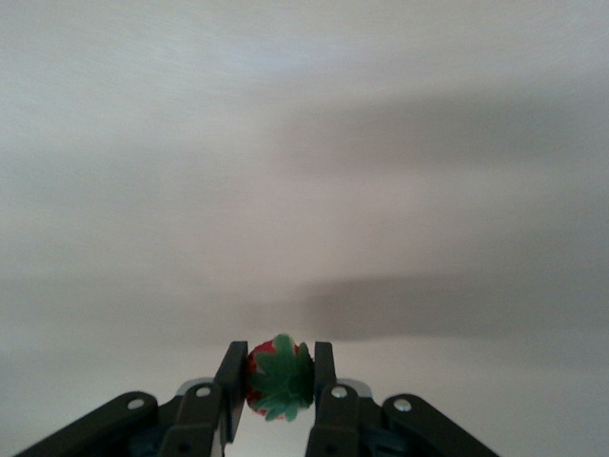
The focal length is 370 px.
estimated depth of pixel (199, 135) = 179 mm.
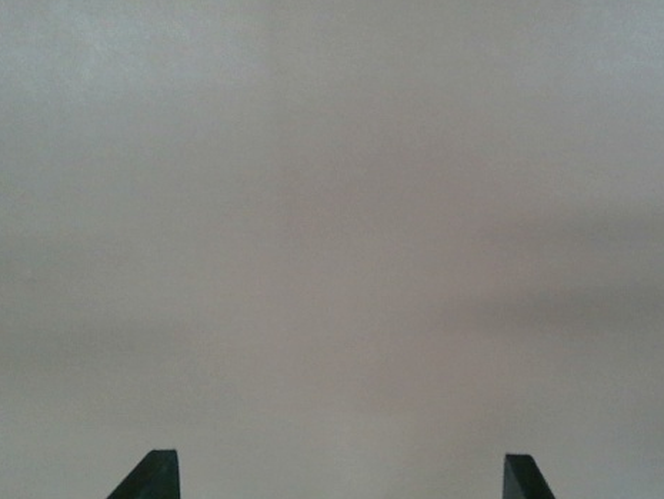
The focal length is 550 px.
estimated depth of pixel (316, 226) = 576 mm.
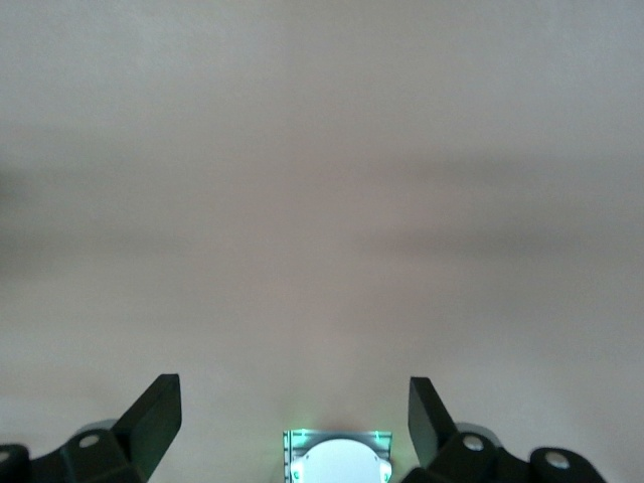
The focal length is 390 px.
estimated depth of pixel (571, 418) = 674 mm.
